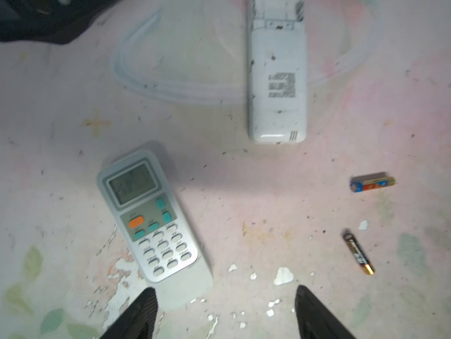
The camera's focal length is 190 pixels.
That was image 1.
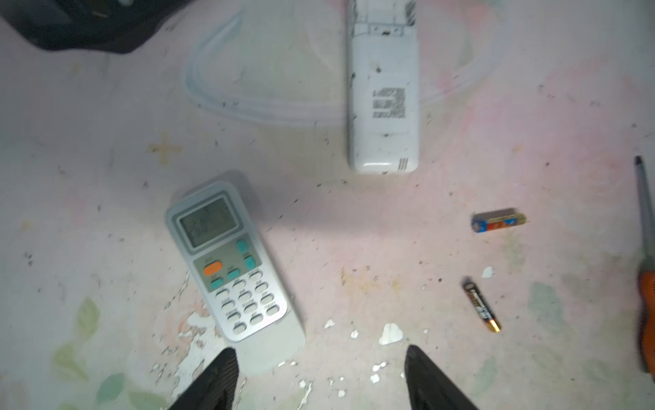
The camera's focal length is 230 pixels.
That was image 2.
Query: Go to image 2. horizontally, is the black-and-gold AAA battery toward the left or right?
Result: Right.
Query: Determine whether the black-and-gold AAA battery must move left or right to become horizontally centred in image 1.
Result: Left.
